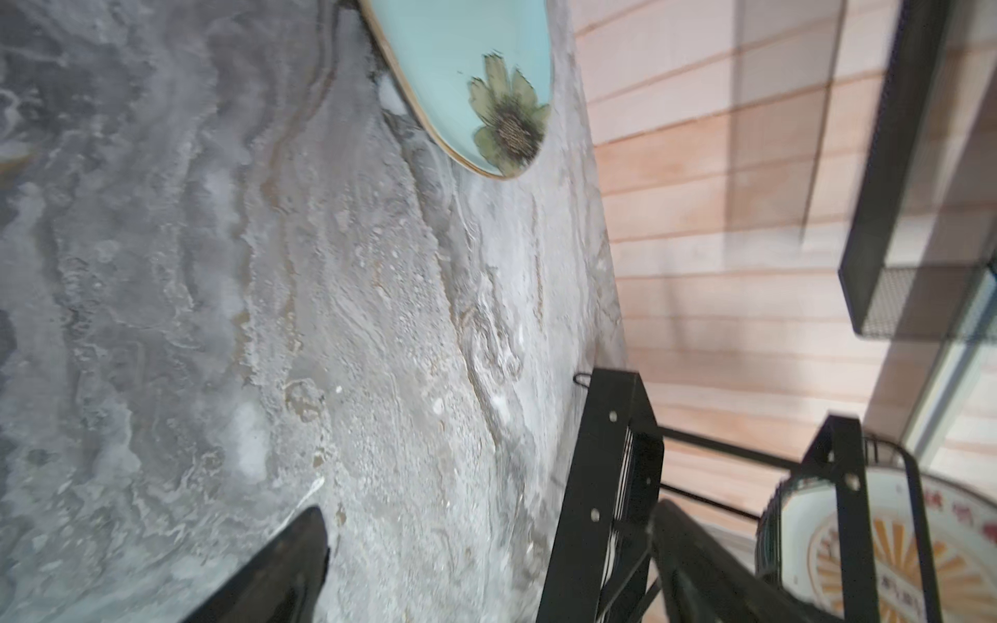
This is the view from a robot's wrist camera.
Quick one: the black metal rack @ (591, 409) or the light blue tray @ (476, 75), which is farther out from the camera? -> That's the black metal rack.
